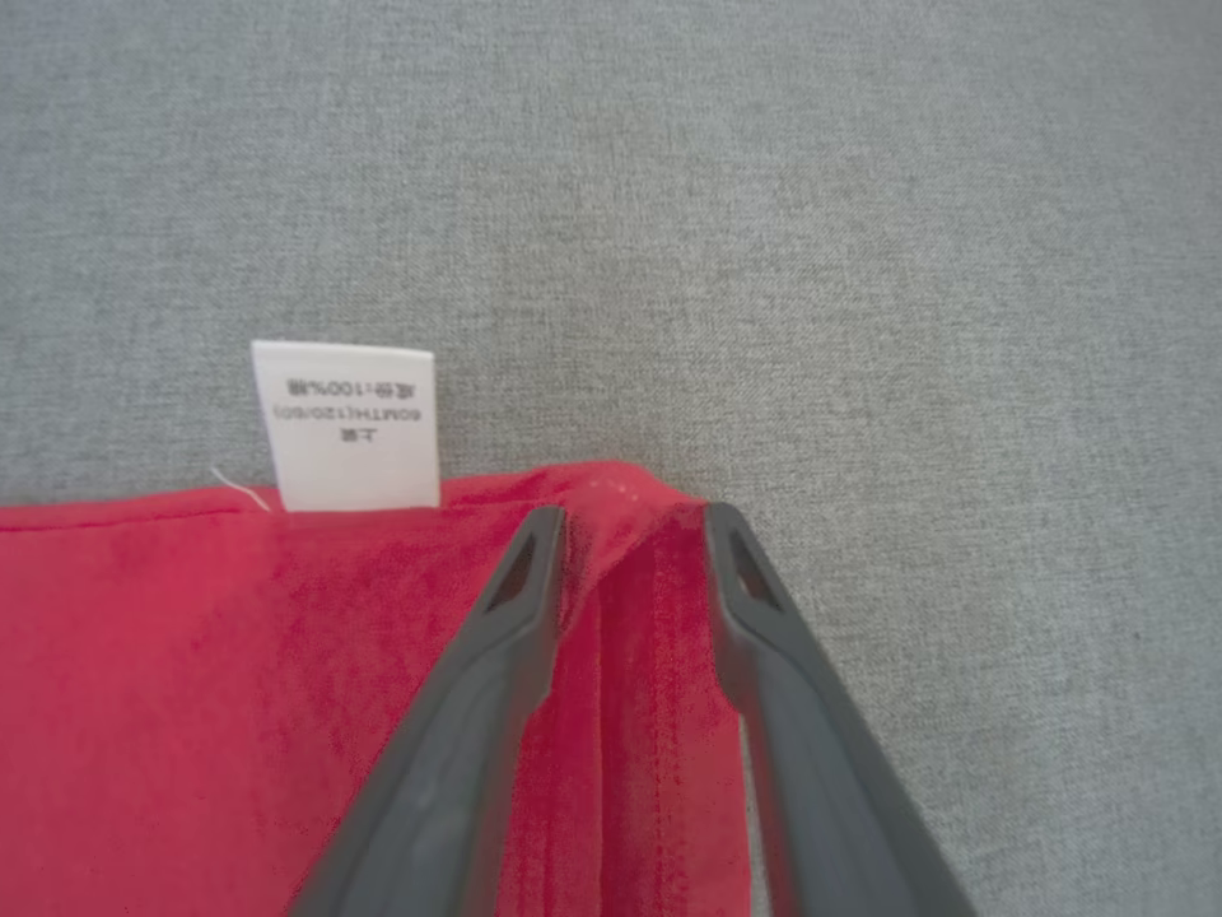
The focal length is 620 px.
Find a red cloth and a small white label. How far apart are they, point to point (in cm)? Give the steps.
Red cloth: at (136, 666), depth: about 11.3 cm
Small white label: at (345, 396), depth: about 9.6 cm
Gap across the image: about 6.8 cm
Depth gap = 11.3 - 9.6 = 1.7 cm
Straight-line distance = sqrt(gap across the image^2 + depth gap^2) = sqrt(6.8^2 + 1.7^2) = 7.0 cm
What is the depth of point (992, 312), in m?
0.150
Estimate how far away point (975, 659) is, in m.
0.132
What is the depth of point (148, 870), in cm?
10.5
